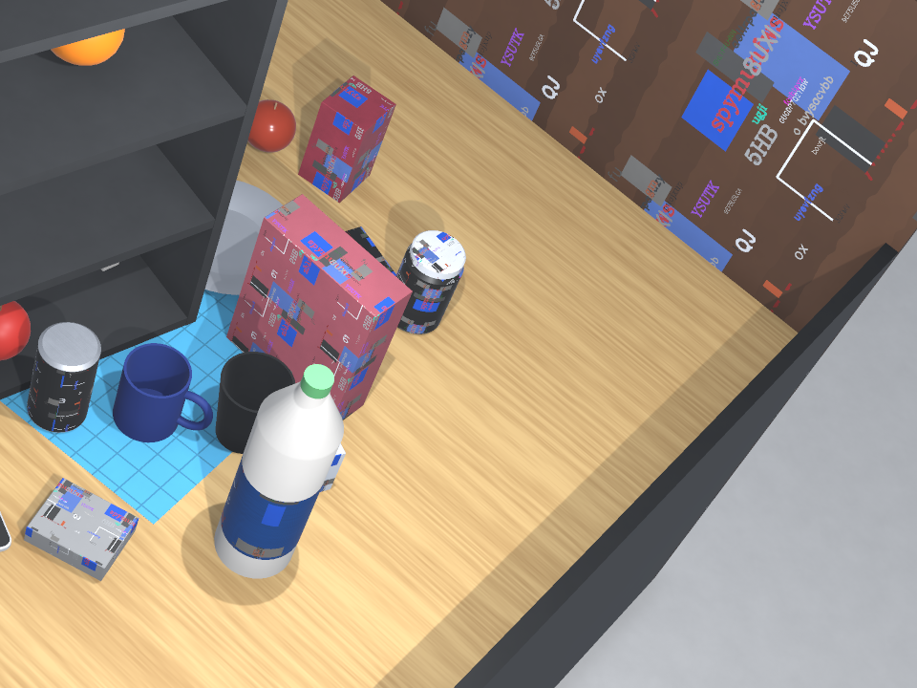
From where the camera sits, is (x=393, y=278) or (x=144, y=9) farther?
(x=393, y=278)

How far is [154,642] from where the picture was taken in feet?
5.76

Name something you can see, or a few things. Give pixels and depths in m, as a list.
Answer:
- jar [430,279]: 2.036 m
- bottle [280,476]: 1.689 m

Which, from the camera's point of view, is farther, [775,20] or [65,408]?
[775,20]

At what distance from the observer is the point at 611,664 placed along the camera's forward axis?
2672 mm

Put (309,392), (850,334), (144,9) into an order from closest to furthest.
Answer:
1. (144,9)
2. (309,392)
3. (850,334)

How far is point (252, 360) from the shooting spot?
190.7cm

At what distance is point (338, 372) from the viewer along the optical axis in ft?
6.29

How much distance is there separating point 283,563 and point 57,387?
0.30 m

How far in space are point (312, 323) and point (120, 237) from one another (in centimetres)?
23.3

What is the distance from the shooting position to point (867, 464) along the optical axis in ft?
10.17

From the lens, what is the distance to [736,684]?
2.72 m

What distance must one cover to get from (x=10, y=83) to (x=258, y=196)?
0.53 m

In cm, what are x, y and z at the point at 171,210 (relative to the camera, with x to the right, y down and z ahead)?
(-31.5, -14.6, 186.7)

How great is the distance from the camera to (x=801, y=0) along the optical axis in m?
2.06

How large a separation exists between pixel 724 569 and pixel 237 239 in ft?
3.77

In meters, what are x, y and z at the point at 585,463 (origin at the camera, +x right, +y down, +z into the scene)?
(0.154, 0.146, 2.072)

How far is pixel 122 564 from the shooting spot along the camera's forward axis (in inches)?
70.92
